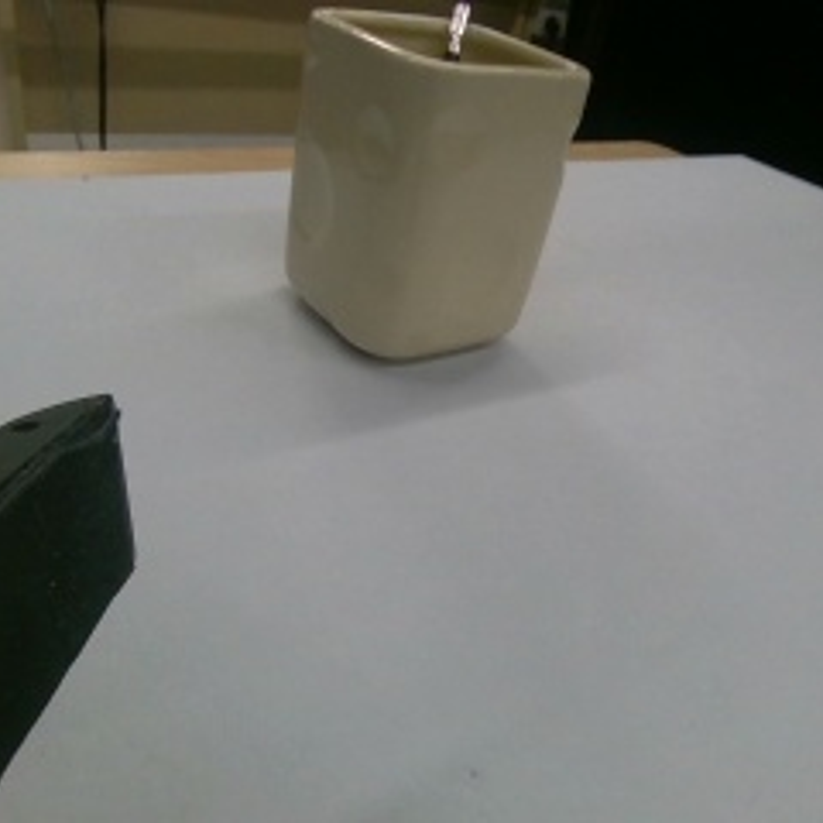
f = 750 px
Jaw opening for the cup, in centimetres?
9.4cm
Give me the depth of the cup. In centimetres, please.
22.6cm
